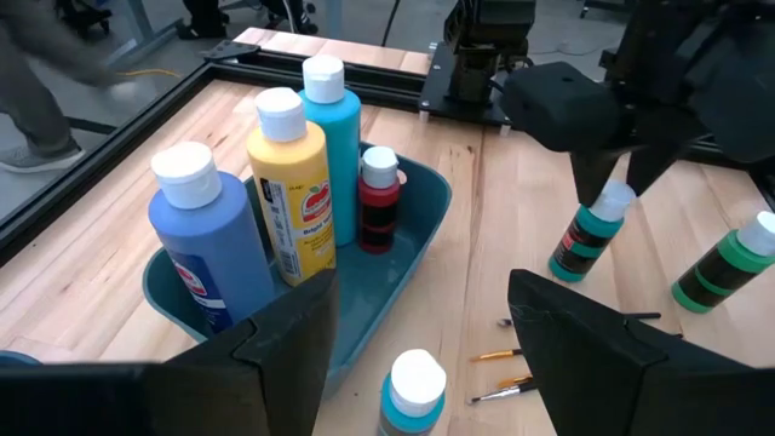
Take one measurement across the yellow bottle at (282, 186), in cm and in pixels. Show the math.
Actual span ~ 4.7 cm
Edge pixels: (258, 193), (328, 175)
Apparent span = sqrt((328 - 258)**2 + (193 - 175)**2) = 72 px
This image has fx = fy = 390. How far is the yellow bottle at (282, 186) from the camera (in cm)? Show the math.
Depth = focal length * actual span / apparent span = 390 * 4.7 / 72 = 25.5 cm
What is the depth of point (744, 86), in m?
0.179
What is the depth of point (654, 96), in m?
0.221
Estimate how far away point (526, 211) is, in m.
0.416
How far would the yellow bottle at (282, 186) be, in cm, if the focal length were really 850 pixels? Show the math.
Depth = focal length * actual span / apparent span = 850 * 4.7 / 72 = 55.5 cm
